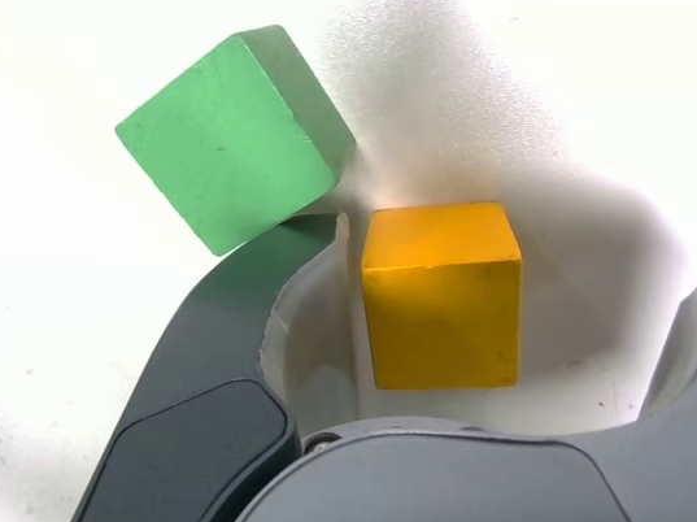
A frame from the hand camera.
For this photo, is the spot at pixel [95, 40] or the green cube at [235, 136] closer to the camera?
The green cube at [235, 136] is closer to the camera.
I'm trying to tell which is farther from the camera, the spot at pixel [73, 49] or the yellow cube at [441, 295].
The spot at pixel [73, 49] is further away.
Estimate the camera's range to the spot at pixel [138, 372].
20.8 cm.
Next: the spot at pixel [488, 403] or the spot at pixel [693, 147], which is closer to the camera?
Pretty sure it's the spot at pixel [693, 147].
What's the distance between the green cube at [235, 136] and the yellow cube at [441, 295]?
6.2 cm
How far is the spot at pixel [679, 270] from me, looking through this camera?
The depth is 16.2 cm.
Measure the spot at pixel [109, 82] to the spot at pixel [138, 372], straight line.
Around 11.6 cm.
